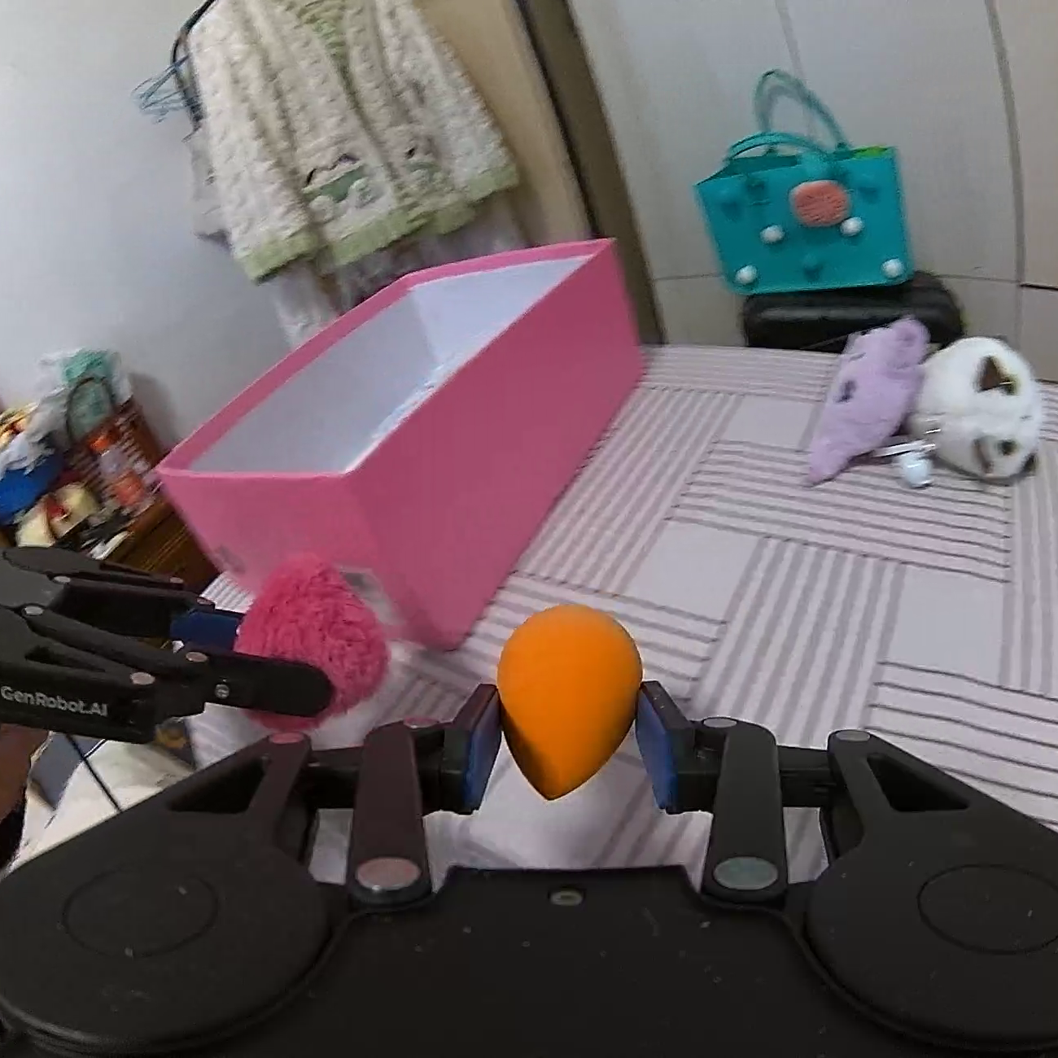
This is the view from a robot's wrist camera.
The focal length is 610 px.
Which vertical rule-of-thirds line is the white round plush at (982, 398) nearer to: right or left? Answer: right
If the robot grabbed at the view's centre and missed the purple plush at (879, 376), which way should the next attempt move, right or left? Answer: right
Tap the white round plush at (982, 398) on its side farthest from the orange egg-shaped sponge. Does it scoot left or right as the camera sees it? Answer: left
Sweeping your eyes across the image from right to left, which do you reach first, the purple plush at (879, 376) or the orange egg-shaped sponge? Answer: the purple plush
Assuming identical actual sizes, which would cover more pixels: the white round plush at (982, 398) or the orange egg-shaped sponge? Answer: the orange egg-shaped sponge
